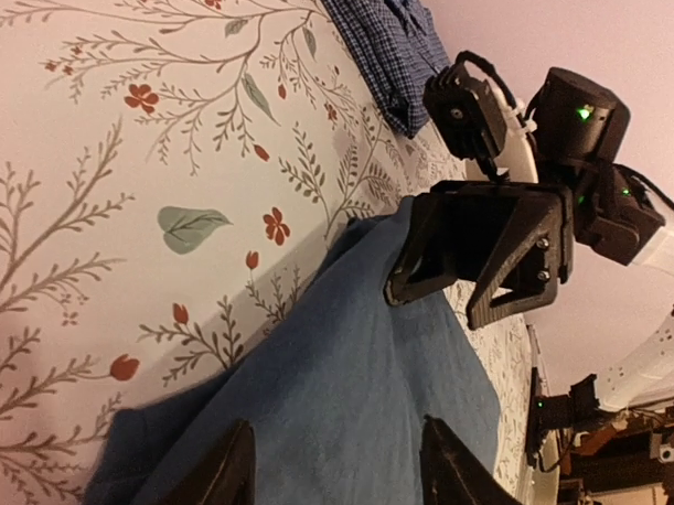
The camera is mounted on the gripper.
### Let me know the depth of the blue cloth at 350,372. Use a full sentence.
From where the picture was taken, the blue cloth at 350,372 is about 168 mm away.

### Give me the depth of the point at 447,500. Use a full sentence.
From the lens, the point at 447,500 is about 72 mm away.

### In three-dimensional space, how far apart are the point at 265,56 and the blue cloth at 350,372? Use a full sentence.
Between the point at 265,56 and the blue cloth at 350,372, the distance is 175 mm.

### Given the point at 63,212 and the point at 546,29, return the one closer to the camera. Use a full sentence.
Checking the point at 63,212 against the point at 546,29, the one with less depth is the point at 63,212.

### What distance separates the point at 447,500 from the point at 189,481? Use a full sentence.
The vector from the point at 447,500 to the point at 189,481 has a length of 57 mm.

### What's the distance to the point at 400,407 from the camera position? Use a full sentence.
Looking through the camera, the point at 400,407 is about 199 mm away.

### The point at 189,481 vs the point at 265,56: is the first one nearer the camera? (Y/N)
Y.

